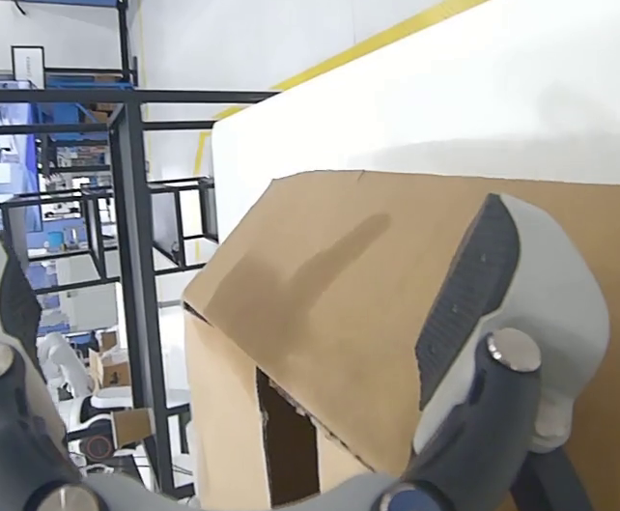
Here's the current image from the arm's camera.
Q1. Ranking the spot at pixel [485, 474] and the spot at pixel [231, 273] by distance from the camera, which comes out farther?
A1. The spot at pixel [231, 273] lies farther out.

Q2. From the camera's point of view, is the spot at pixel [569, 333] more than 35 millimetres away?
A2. yes

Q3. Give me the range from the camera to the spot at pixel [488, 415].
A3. Approximately 73 millimetres.

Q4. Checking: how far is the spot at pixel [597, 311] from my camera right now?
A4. I'd say 84 millimetres.

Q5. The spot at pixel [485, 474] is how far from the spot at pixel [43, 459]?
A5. It comes to 61 millimetres.

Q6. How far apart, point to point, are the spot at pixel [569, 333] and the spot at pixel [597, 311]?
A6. Somewhere around 7 millimetres.

